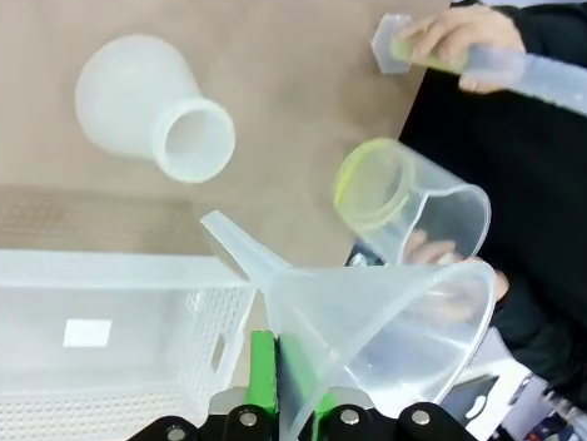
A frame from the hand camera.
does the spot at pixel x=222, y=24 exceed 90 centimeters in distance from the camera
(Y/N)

N

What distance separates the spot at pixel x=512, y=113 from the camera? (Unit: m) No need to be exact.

0.50 meters

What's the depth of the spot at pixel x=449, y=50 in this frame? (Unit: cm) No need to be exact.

37 centimeters

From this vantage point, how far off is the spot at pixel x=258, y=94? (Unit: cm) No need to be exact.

44 centimeters

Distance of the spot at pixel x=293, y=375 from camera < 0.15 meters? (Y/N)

Y

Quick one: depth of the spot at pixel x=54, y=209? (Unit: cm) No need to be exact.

38 centimeters

